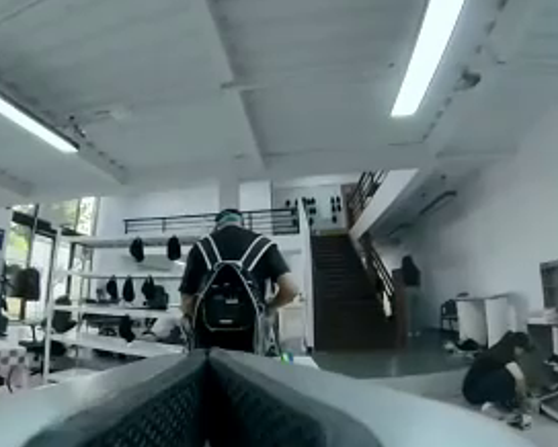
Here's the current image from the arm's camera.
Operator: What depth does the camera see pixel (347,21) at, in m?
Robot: I'd estimate 1.886 m.
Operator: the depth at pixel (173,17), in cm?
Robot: 166.6 cm from the camera.
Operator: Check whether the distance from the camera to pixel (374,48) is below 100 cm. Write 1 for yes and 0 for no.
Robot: 0
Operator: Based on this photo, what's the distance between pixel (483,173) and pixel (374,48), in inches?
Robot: Just about 112.3 in.
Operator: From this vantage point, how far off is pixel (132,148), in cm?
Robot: Depth: 321.9 cm.
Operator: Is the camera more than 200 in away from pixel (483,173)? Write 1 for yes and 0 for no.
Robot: 0
